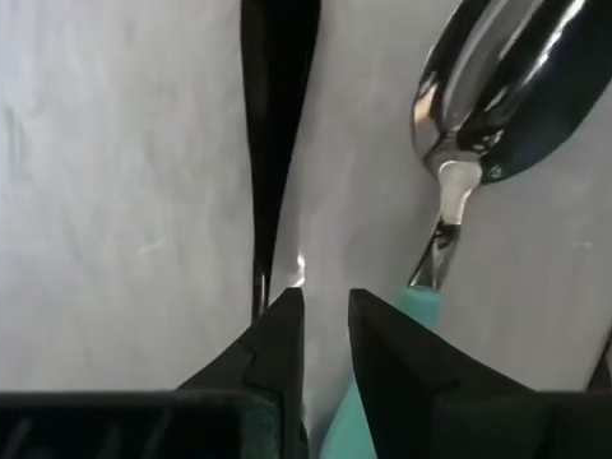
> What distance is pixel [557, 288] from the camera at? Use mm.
128 mm.
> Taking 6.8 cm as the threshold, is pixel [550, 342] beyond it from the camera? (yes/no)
Yes.
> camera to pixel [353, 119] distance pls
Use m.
0.099 m.
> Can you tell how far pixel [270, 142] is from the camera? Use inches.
3.9 in.
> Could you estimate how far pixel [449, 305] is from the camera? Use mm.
128 mm.
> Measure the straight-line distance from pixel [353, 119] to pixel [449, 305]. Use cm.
6.6 cm.
